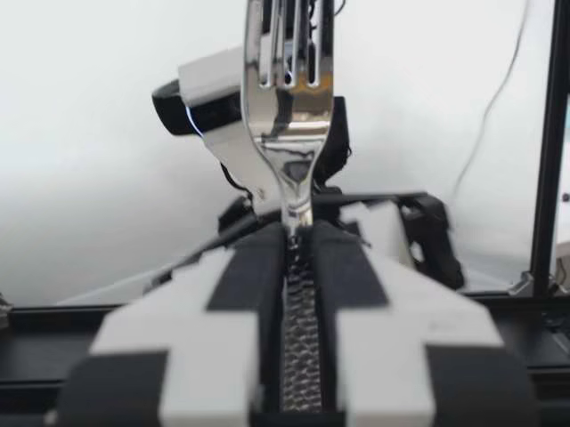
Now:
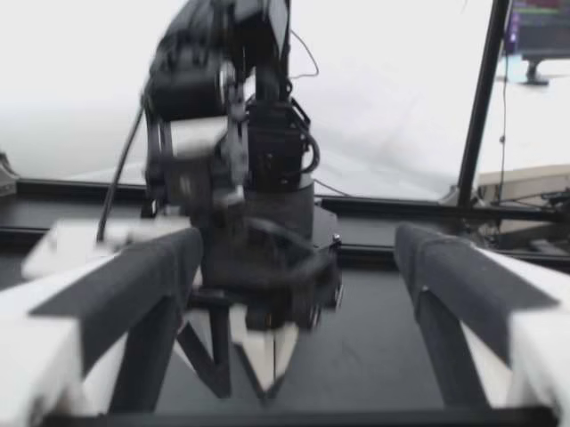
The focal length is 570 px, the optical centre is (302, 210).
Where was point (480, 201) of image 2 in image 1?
[561, 288]
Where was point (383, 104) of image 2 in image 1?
[427, 180]
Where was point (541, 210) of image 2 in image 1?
out of view
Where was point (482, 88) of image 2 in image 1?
[548, 152]
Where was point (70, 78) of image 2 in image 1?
[62, 188]
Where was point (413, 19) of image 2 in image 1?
[454, 78]
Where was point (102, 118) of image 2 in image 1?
[103, 229]
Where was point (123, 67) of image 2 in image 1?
[120, 169]
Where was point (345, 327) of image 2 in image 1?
out of view
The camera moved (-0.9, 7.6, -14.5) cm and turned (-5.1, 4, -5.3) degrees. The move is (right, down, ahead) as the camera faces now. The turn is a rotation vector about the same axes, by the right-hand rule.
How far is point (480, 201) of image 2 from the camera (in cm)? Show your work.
Match in image 1: (561, 288)
Lens distortion: small
Corrected for the turn = (561, 288) rotated by (5.1, -4, 5.3) degrees = (507, 256)
Parallax in y = 256 - 201 = 55 px
Pixels from centre = 256 - 210 = 46 px
Depth = (focal length × move down - pixels from centre × move ahead) / parallax = (570 × 7.6 - 46 × (-14.5)) / 55 = (4332 - (-667)) / 55 = 4999 / 55 = 90.9 cm
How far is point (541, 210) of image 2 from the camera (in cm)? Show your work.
Match in image 1: out of view, so can't triangulate
Depth by eye ≈ 88.5 cm
